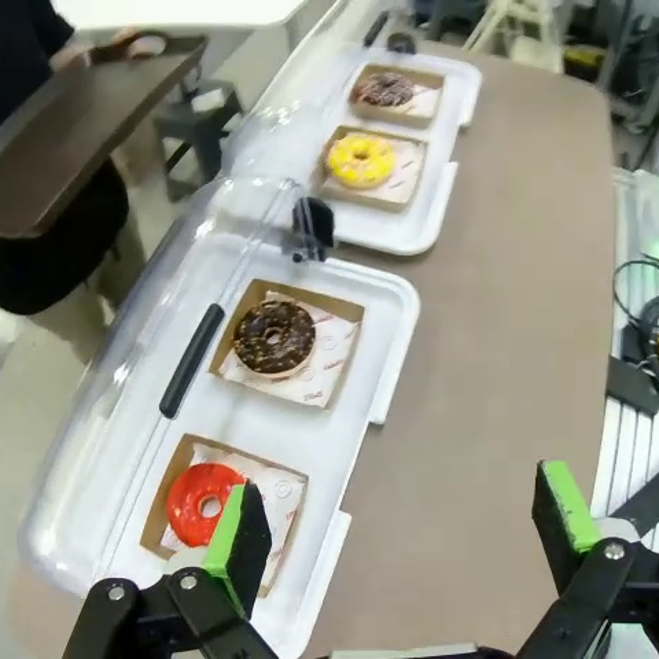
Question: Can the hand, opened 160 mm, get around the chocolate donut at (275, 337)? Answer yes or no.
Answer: Yes

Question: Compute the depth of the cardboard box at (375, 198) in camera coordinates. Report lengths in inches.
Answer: About 26.0 in

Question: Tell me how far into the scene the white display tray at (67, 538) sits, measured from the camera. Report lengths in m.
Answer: About 0.440 m

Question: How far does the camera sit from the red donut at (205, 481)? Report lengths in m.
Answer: About 0.468 m

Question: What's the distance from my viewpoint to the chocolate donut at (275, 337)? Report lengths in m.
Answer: About 0.550 m

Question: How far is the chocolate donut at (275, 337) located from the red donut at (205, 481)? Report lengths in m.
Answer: About 0.176 m

